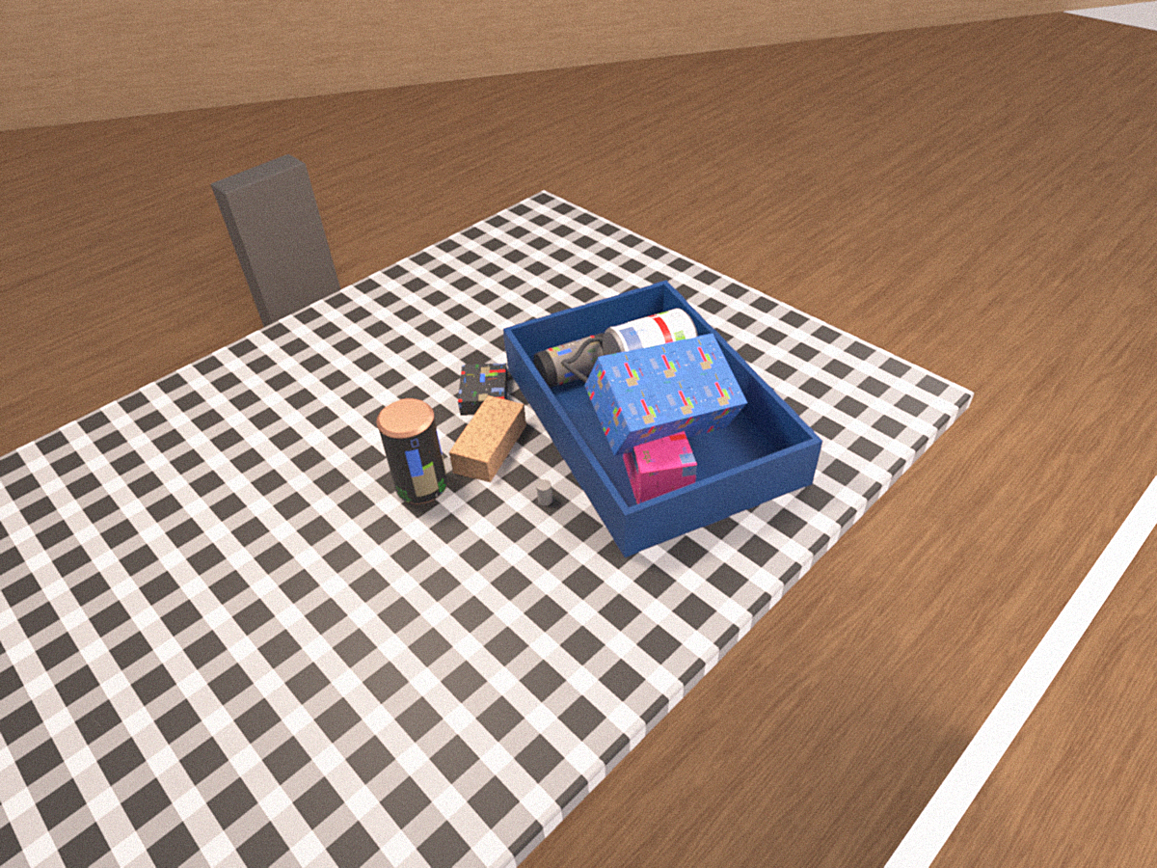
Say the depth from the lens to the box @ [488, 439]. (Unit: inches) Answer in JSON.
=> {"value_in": 40.7}
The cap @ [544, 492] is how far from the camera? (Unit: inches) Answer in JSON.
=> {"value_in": 38.8}
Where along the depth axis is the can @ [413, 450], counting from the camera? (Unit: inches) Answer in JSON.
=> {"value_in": 37.2}
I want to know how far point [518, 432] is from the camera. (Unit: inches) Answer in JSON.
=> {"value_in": 42.6}
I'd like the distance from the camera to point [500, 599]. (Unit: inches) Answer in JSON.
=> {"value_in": 35.6}
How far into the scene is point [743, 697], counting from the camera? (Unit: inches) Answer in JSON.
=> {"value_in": 62.3}
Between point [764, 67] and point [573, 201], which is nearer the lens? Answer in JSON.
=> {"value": "point [573, 201]"}
